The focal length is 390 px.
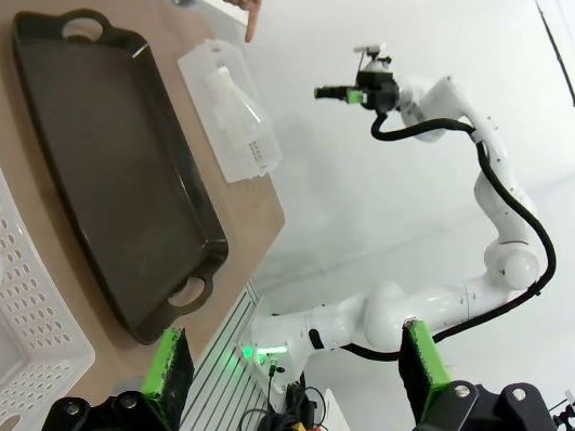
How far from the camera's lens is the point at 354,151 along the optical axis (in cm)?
159.0

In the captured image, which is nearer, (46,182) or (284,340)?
(46,182)

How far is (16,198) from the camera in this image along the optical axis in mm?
300

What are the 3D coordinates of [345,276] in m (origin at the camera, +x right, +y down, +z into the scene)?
(0.266, 0.278, 1.761)

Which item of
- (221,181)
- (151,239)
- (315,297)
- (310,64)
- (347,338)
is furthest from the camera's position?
(315,297)

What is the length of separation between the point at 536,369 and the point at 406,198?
4.085 feet

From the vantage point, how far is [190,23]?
2.751 ft

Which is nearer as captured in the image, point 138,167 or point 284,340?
point 138,167

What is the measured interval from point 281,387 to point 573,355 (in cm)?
174.8

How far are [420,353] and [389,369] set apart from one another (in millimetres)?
1912

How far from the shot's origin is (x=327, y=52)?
1459mm

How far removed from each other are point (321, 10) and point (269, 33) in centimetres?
22.7

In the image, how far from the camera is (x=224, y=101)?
0.708 meters

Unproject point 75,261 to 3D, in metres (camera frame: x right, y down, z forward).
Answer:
(-0.211, 0.046, 0.351)

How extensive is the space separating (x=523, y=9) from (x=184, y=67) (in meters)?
1.381

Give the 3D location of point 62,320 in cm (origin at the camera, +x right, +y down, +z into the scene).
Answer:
(-16.2, 7.6, 24.5)

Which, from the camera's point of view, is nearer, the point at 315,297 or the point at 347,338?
the point at 347,338

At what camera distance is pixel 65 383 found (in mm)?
226

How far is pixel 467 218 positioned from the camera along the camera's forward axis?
1.592 metres

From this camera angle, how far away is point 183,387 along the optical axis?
12.3 cm

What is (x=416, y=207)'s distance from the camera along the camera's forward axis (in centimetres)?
162.3

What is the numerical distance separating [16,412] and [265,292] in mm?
1658

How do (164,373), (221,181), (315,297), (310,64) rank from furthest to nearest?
(315,297), (310,64), (221,181), (164,373)
